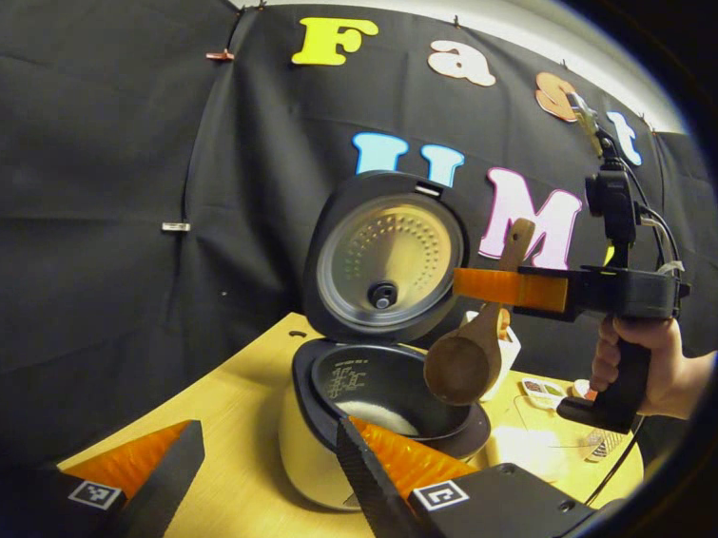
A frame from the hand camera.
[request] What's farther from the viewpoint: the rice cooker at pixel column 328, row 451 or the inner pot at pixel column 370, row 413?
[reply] inner pot
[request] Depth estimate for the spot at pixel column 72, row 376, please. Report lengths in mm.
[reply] 466
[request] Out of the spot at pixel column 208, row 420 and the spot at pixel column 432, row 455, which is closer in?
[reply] spot at pixel column 432, row 455
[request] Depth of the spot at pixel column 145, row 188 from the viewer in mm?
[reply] 648
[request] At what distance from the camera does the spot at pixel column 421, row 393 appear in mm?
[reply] 398
